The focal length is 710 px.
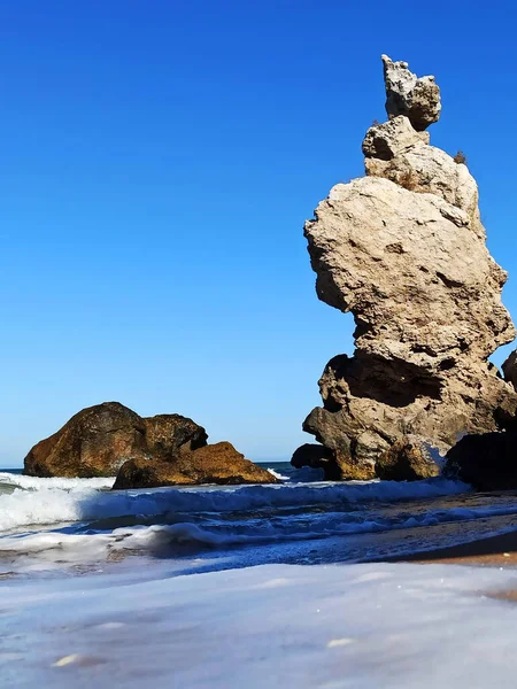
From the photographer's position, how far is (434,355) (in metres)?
24.9

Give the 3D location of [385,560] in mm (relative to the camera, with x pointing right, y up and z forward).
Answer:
(711, -1214, 3998)

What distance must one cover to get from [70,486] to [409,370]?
11993mm

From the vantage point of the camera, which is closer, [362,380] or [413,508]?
[413,508]

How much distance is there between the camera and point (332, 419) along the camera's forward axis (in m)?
24.2

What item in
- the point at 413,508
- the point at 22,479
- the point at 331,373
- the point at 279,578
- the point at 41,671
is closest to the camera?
the point at 41,671

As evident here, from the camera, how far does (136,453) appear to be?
23688 millimetres

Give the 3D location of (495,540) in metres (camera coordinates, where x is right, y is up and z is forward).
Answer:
(1.46, -1.20, 4.39)

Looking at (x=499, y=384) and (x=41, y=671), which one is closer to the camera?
(x=41, y=671)

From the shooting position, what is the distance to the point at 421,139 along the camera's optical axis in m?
28.8

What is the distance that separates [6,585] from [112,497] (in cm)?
633

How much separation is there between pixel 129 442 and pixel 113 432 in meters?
0.63

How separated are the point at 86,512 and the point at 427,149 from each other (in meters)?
22.7

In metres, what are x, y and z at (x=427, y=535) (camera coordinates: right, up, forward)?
(1.34, -1.51, 5.62)

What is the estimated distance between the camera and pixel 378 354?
80.4 feet

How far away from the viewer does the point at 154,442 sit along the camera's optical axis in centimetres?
2402

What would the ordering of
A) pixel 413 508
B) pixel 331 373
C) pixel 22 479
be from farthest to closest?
pixel 331 373 > pixel 22 479 > pixel 413 508

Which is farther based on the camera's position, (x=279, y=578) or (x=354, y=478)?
(x=354, y=478)

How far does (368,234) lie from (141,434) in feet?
34.3

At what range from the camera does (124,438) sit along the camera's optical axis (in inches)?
936

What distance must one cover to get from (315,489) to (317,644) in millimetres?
12410

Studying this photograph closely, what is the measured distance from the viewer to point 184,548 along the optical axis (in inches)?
233

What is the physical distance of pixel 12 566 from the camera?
5.14 meters
